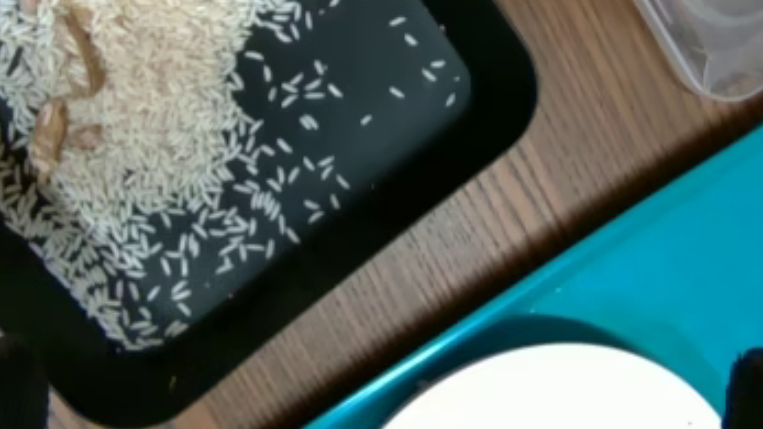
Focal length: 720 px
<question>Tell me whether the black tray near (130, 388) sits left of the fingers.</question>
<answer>Yes</answer>
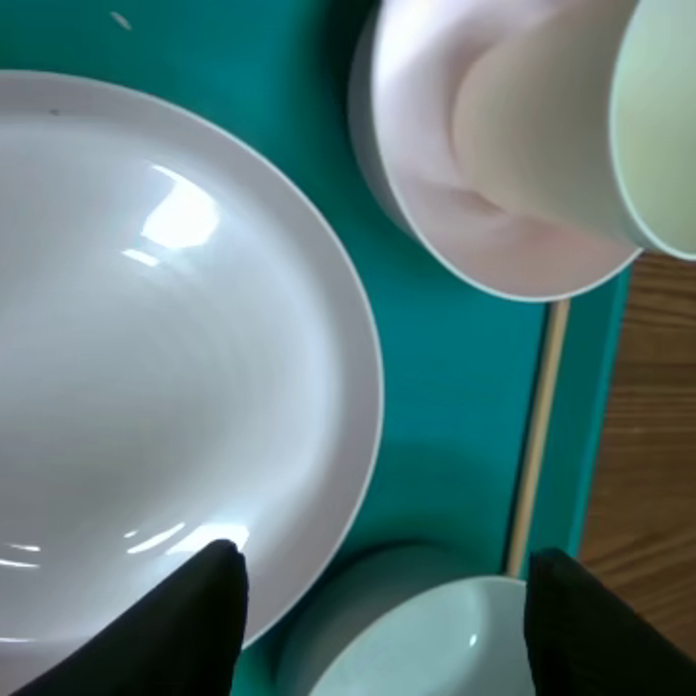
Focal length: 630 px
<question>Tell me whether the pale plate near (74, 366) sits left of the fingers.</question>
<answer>Yes</answer>
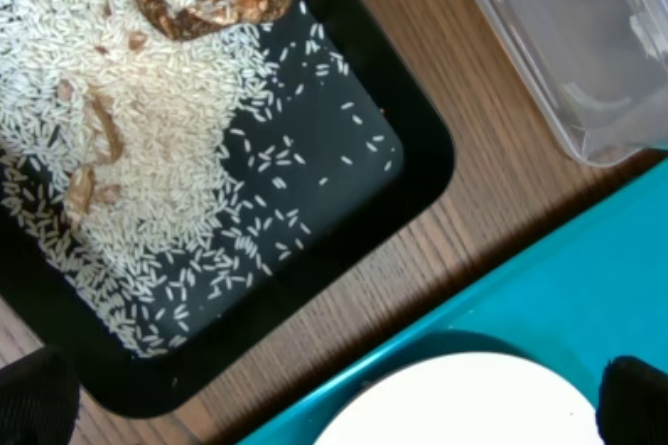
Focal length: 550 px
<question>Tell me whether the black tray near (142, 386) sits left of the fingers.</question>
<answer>Yes</answer>
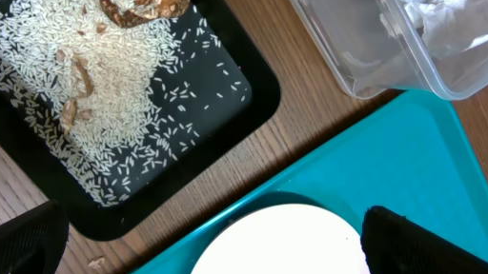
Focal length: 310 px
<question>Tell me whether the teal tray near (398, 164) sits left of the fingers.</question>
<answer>No</answer>
